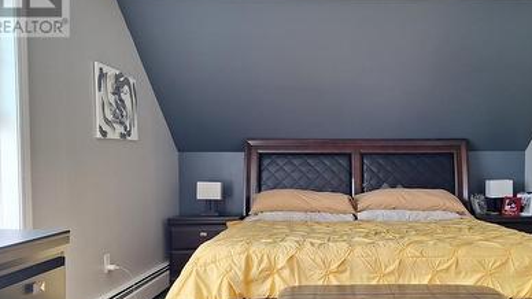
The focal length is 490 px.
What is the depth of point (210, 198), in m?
4.637
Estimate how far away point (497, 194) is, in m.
4.688
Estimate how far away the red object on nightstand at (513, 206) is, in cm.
469.1
